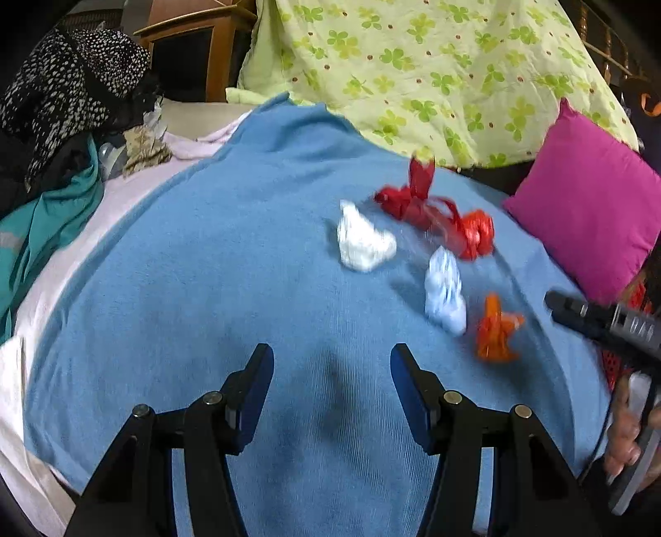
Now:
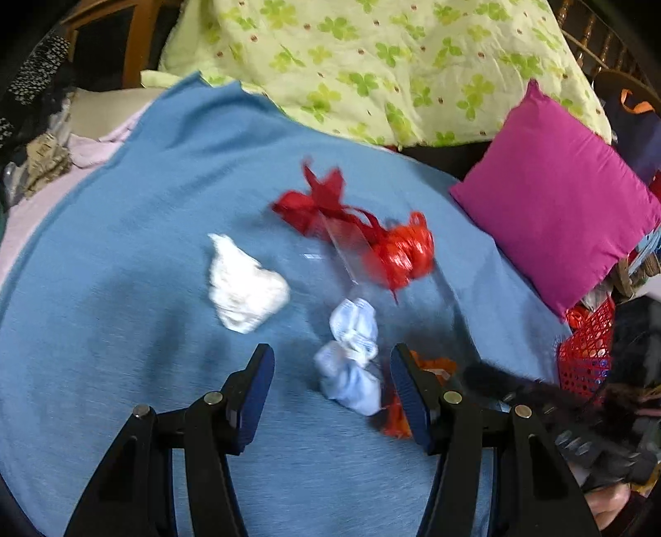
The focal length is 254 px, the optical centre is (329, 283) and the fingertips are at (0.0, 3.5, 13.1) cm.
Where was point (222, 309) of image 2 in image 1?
[349, 253]
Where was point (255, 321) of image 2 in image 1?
[374, 262]
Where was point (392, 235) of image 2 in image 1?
[465, 217]
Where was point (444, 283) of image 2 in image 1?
[503, 261]
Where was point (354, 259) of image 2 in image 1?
[436, 238]
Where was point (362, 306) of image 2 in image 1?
[449, 256]
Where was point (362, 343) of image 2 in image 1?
[453, 278]
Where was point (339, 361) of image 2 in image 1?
[439, 284]
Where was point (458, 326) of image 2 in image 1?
[516, 292]
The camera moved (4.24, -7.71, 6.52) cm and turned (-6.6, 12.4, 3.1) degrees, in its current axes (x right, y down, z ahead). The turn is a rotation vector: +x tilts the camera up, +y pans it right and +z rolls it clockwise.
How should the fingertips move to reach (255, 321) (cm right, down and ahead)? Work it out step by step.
Same point in image 1: (374, 262)
Lens distortion: small
With the camera's turn undone = (374, 262) rotated by (6.6, -12.4, -3.1) degrees = (317, 232)
Disparity in y = 232 - 321 = -89 px
Pixels from centre = 232 - 283 = -51 px
Depth = (focal length * move down - pixels from centre * move ahead) / disparity = (254 * (-7.71) - (-51) * 6.52) / (-89) = (-1958.34 - (-332.52)) / (-89) = -1625.82 / (-89) = 18.3 cm
Right of the camera ~ -5.6 cm
Down from the camera ~ 2.9 cm
From the fingertips = (right, down, depth) - fingertips = (-5.6, 2.9, 18.3) - (0.0, 3.5, 13.1) = (-5.6, -0.6, 5.2) cm
If I closed now, would that point be between the fingertips? no
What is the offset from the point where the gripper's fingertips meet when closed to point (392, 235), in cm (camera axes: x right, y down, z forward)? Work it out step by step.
Same point in image 1: (465, 217)
Lens distortion: too large to triangulate
Depth ~ 22.7 cm
Right of the camera ~ 5.8 cm
Down from the camera ~ -4.5 cm
From the fingertips = (right, down, depth) - fingertips = (5.8, -4.5, 22.7) - (0.0, 3.5, 13.1) = (5.8, -8.0, 9.6) cm
If I closed now, would that point be between the fingertips? no
